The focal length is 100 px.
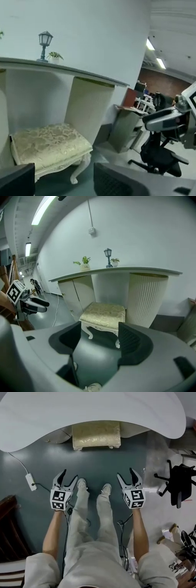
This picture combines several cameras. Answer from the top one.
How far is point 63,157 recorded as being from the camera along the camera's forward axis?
0.344 m

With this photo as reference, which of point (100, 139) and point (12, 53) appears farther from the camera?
point (100, 139)

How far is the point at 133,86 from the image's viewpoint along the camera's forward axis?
1934 millimetres

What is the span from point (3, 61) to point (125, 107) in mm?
1625

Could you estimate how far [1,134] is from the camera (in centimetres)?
26.0

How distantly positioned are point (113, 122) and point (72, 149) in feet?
5.019

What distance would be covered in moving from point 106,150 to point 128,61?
1.471m

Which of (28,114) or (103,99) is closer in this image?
(103,99)

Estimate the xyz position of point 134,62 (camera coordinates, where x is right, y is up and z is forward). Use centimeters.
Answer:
(62.1, 58.8, 169.7)

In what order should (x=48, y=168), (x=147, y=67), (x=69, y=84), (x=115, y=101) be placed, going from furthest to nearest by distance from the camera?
(x=147, y=67), (x=115, y=101), (x=69, y=84), (x=48, y=168)

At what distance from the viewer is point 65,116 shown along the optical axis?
0.684m

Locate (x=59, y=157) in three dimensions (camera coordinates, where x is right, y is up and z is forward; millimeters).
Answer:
(-144, -243, 332)

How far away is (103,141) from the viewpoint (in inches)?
70.45

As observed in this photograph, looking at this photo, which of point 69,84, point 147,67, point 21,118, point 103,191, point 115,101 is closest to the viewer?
point 103,191

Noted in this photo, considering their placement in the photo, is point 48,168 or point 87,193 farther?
point 87,193

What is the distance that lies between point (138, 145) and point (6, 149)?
2406 millimetres

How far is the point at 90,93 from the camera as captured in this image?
0.582 m

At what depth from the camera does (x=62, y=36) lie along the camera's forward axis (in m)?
0.758

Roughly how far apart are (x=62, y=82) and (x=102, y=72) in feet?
1.747

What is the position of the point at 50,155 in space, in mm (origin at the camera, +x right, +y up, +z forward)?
(-175, -227, 313)

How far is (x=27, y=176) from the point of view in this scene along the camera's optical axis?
0.164 feet

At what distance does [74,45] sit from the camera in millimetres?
861

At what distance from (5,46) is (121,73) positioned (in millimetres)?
1414
